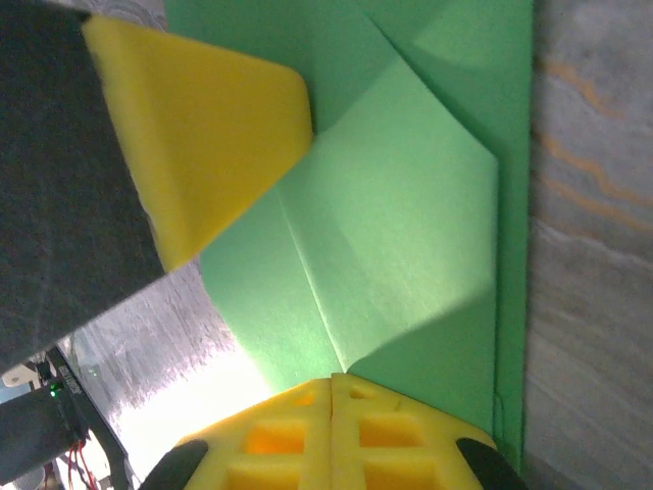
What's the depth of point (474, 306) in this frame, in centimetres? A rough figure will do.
6 centimetres

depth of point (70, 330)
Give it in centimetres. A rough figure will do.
6 centimetres

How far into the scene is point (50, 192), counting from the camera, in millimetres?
52 millimetres

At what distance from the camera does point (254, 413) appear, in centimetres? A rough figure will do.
7 centimetres

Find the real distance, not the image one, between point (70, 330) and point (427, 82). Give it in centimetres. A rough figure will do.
7 centimetres

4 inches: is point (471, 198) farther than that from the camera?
no

